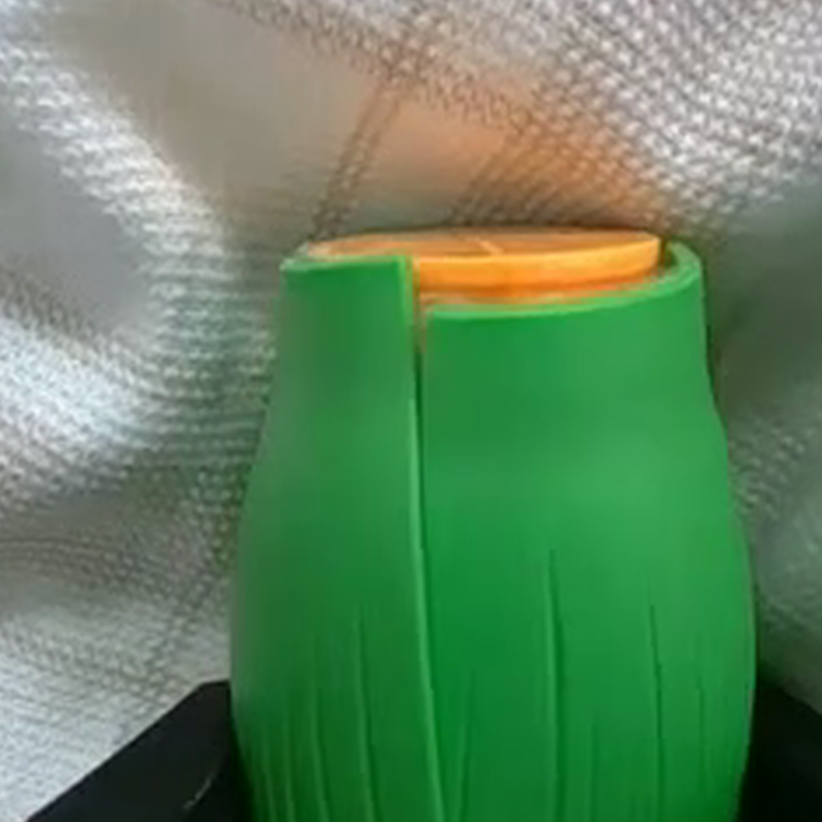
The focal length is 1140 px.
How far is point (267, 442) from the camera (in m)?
0.086
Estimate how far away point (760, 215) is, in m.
0.083
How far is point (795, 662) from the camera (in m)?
0.098
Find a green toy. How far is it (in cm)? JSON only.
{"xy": [498, 624], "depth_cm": 7.8}
